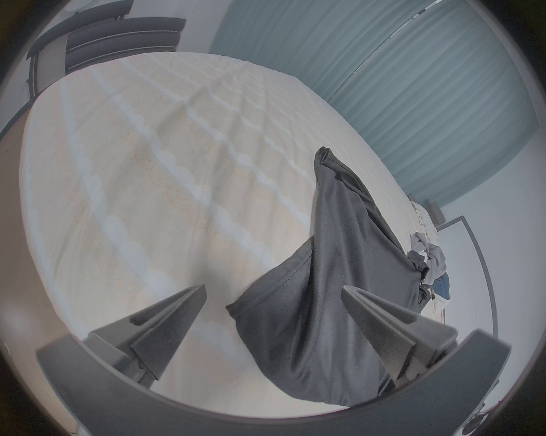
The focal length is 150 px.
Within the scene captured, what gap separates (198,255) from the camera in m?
0.103

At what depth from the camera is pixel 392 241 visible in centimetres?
30.3

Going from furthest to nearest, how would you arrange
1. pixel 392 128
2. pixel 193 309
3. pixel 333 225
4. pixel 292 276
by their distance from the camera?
pixel 392 128 → pixel 333 225 → pixel 292 276 → pixel 193 309

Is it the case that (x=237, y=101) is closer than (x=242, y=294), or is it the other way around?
(x=242, y=294)

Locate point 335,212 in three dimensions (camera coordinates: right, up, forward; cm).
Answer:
(9.5, 0.8, 21.3)

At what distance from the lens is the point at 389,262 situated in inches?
10.20

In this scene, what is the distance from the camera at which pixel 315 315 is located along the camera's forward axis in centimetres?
12.2

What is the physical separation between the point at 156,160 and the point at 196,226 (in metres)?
0.080

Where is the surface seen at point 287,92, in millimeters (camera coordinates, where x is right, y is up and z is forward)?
(56, 469, 446)

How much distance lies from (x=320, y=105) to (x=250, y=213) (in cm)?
83.0

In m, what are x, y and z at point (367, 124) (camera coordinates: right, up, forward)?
(0.887, 0.870, 1.087)

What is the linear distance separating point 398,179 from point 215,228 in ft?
5.962

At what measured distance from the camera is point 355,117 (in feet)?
3.600

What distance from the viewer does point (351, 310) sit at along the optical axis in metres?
0.074

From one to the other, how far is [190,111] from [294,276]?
24.6 centimetres

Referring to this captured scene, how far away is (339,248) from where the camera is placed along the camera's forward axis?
0.603ft

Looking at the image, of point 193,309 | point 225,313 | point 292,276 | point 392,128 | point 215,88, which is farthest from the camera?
point 392,128

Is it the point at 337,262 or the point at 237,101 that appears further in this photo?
the point at 237,101

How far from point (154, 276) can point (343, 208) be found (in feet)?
0.837

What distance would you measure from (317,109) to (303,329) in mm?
739

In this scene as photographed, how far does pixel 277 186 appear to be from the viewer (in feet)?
0.590

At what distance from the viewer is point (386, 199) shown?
46.3cm

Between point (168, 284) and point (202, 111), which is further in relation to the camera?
point (202, 111)
